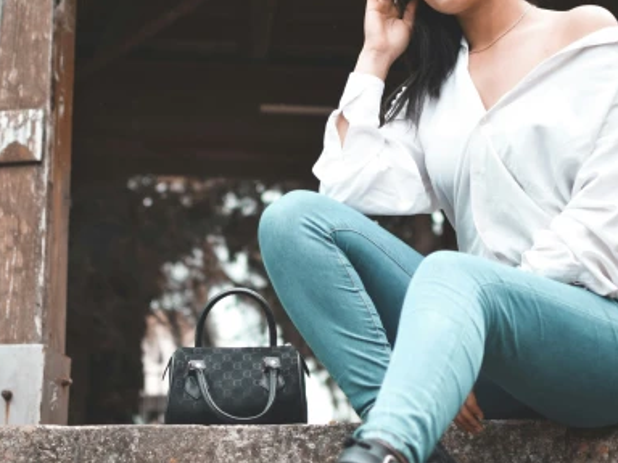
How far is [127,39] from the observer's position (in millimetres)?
7174

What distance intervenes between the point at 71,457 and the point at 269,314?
0.55m

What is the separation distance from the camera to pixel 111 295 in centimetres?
911

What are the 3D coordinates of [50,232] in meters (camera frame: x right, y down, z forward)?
(-0.74, 0.00, 3.95)

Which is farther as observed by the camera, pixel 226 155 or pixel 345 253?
pixel 226 155

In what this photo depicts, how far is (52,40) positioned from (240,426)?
1.65m

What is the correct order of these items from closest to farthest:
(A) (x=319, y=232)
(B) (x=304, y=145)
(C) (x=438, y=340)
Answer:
(C) (x=438, y=340) → (A) (x=319, y=232) → (B) (x=304, y=145)

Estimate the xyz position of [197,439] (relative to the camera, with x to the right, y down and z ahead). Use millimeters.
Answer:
(-235, 441, 2874)

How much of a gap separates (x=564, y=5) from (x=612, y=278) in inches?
202

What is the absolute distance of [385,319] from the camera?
9.20ft

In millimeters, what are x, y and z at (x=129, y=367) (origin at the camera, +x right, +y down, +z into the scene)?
(-1193, 908, 9095)

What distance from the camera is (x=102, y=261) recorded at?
9064mm

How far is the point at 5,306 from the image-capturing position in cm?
384

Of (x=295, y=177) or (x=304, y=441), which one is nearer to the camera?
(x=304, y=441)

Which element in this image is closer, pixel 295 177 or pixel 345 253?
pixel 345 253

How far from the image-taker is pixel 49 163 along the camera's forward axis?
3963mm

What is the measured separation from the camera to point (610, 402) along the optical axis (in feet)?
8.58

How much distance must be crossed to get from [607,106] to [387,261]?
1.84 ft

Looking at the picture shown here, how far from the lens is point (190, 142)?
8.28 metres

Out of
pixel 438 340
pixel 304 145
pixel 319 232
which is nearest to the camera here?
pixel 438 340

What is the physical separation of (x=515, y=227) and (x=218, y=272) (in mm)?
7894

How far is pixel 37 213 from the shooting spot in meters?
3.92

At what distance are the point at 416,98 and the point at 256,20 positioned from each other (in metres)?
4.68
